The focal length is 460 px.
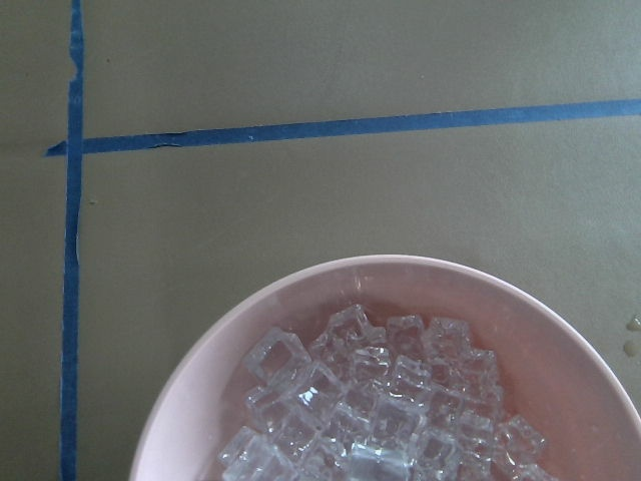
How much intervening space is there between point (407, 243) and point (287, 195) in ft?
0.263

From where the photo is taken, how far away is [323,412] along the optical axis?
233 mm

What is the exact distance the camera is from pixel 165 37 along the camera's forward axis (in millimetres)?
310

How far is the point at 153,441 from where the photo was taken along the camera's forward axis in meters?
0.182

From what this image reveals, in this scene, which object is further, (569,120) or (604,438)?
(569,120)

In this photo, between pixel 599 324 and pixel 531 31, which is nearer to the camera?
pixel 599 324

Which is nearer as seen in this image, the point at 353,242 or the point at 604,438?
the point at 604,438

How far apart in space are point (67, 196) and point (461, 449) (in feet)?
0.900

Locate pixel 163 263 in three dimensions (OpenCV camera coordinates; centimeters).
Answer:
(-9.8, 1.5, 28.9)

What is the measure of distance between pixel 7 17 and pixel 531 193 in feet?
1.211

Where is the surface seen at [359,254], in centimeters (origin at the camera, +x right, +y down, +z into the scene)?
(2.3, 0.9, 28.7)

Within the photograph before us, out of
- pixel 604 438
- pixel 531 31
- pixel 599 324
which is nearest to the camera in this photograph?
pixel 604 438

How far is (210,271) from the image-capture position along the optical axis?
288mm

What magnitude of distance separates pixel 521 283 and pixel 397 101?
0.138 m

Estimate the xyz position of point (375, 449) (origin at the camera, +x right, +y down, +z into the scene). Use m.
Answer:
(0.026, 0.104, 0.228)

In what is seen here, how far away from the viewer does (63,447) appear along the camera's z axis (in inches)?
10.79

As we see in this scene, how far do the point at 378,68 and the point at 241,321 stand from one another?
196mm

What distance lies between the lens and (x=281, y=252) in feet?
0.945

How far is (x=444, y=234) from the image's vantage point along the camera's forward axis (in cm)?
28.7

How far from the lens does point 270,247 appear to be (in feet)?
0.948

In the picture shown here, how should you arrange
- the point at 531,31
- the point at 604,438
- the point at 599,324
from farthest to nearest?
the point at 531,31 > the point at 599,324 > the point at 604,438

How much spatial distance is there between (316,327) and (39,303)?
0.585ft

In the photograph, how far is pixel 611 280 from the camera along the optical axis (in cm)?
28.1
